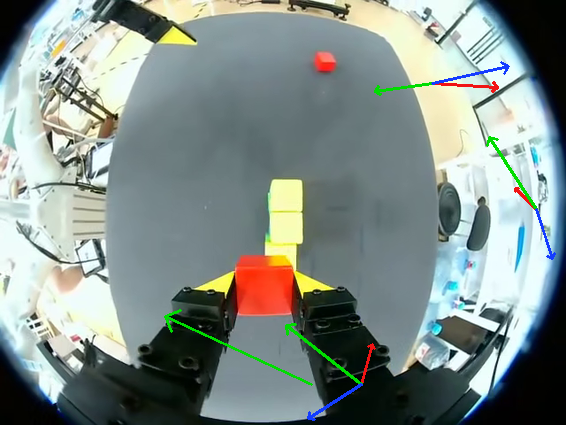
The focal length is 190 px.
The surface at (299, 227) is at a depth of 177 mm.
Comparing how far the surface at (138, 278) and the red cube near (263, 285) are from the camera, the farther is the surface at (138, 278).
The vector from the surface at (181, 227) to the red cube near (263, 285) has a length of 212 mm.
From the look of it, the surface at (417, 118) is 283 mm from the camera.
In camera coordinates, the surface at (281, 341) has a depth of 253 mm.
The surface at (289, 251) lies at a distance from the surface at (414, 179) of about 286 mm.
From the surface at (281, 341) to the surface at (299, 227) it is 218 mm.
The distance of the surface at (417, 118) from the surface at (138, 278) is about 643 mm.
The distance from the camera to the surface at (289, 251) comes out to 178 mm.
